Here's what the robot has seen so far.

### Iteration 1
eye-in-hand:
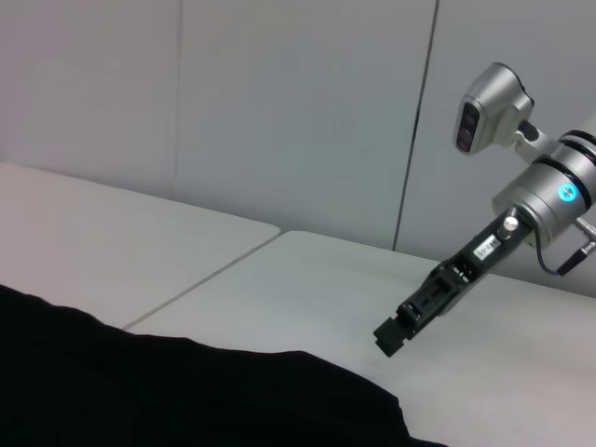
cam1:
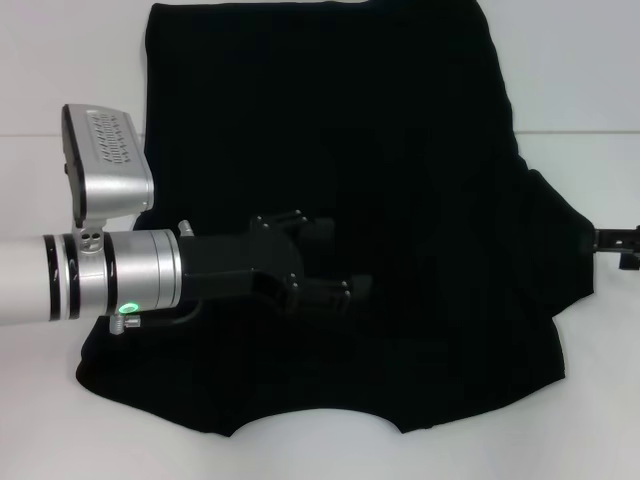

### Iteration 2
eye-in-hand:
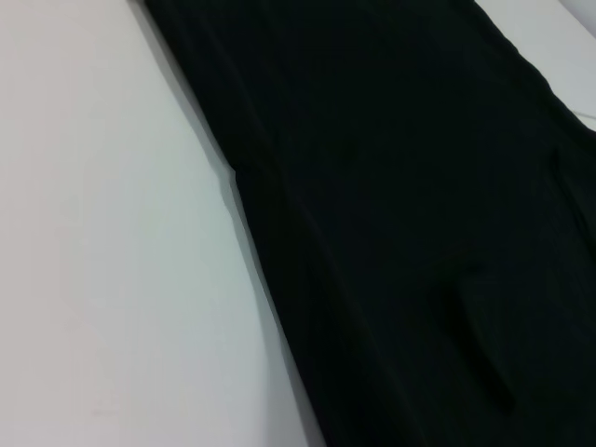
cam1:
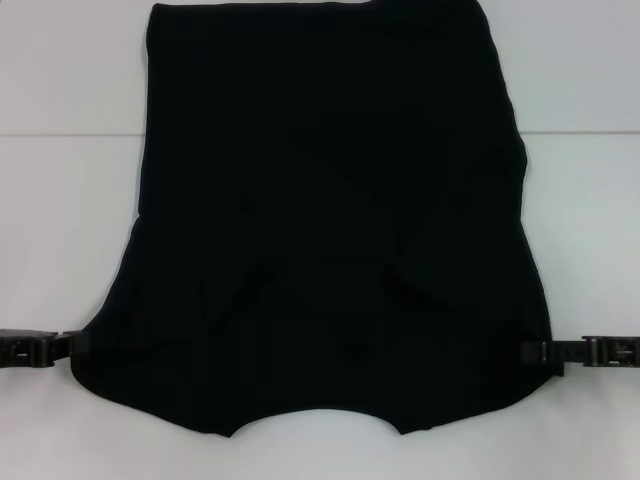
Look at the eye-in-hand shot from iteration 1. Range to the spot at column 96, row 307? 549mm.
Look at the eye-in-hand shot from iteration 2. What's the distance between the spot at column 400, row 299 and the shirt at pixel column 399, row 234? 47mm.
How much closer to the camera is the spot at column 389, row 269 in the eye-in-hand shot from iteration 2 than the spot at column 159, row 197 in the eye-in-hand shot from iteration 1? 598mm.
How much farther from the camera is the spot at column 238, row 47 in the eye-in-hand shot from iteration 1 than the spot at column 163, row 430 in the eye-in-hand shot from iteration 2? 636mm.
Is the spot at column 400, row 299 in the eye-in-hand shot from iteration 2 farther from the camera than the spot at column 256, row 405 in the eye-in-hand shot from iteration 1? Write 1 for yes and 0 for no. 0
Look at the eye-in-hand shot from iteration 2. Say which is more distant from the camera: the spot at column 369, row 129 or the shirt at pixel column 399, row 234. The spot at column 369, row 129.
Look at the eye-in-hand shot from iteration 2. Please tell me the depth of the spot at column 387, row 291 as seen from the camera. 314mm.
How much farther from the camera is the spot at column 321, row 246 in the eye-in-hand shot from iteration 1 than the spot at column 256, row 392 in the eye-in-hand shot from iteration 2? 572mm.
